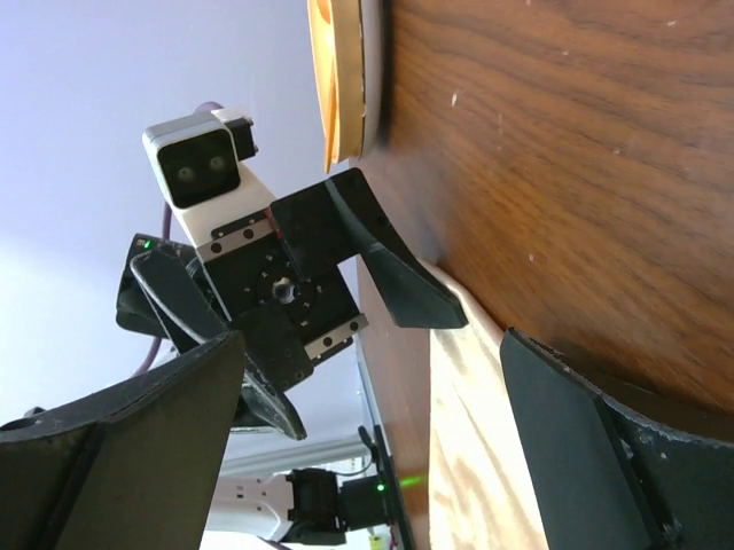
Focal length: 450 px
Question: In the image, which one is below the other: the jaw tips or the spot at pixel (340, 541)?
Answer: the spot at pixel (340, 541)

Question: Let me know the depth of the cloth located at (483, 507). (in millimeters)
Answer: about 232 mm

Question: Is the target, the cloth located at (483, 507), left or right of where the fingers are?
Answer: right

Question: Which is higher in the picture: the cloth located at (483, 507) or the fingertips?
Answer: the fingertips

